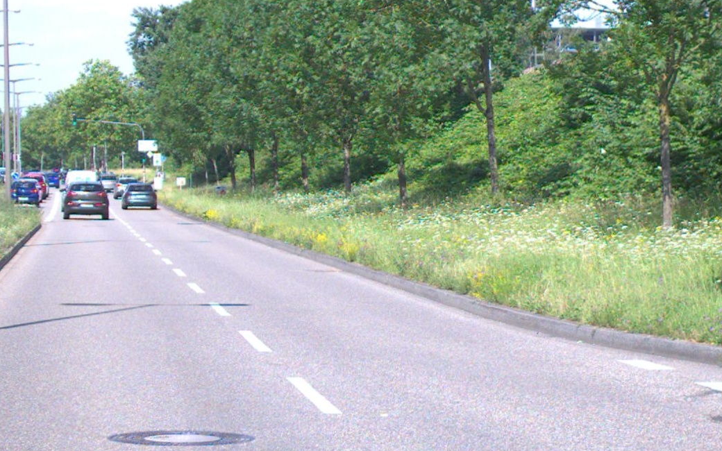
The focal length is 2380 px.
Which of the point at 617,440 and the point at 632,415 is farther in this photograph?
the point at 632,415

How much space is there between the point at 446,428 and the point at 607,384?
11.6ft

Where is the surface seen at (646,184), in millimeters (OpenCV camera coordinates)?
(5647, -801, 46941)

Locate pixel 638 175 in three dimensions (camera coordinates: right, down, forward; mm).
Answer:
(5206, -930, 44632)

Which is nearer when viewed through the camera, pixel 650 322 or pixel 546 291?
pixel 650 322

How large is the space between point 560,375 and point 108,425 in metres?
5.22

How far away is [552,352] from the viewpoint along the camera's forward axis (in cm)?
2103

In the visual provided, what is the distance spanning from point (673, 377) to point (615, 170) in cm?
3498

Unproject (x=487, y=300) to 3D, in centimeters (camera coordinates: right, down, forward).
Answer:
(154, 90, 2889)

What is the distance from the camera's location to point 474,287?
1191 inches

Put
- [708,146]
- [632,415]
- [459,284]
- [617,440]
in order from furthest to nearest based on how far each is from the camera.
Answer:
1. [708,146]
2. [459,284]
3. [632,415]
4. [617,440]

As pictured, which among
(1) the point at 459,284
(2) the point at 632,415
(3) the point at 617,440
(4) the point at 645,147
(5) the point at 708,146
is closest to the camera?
(3) the point at 617,440

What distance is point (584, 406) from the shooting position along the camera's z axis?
15902 millimetres

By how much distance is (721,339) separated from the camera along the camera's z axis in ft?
68.5

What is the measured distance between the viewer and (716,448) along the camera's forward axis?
43.7ft

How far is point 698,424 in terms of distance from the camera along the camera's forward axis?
48.4ft

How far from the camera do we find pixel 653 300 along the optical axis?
23083mm

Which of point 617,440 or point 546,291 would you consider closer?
point 617,440

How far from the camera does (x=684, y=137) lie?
45606 millimetres

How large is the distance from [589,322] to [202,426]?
1011 centimetres

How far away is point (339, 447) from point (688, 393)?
15.2ft

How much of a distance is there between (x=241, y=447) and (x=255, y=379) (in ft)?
14.7

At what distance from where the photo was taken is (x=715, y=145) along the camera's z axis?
144ft
